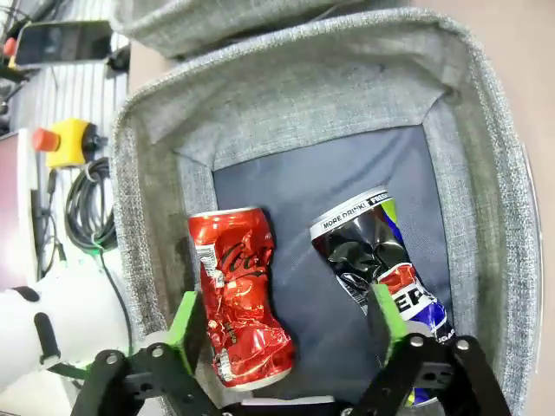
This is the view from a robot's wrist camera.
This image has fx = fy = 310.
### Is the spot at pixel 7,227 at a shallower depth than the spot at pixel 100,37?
No

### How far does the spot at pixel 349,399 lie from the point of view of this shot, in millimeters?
206

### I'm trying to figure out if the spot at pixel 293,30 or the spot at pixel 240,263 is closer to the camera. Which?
spot at pixel 293,30

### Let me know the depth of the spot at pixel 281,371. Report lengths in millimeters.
187

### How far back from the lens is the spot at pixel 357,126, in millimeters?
207

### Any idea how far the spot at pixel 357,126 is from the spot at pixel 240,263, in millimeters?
121

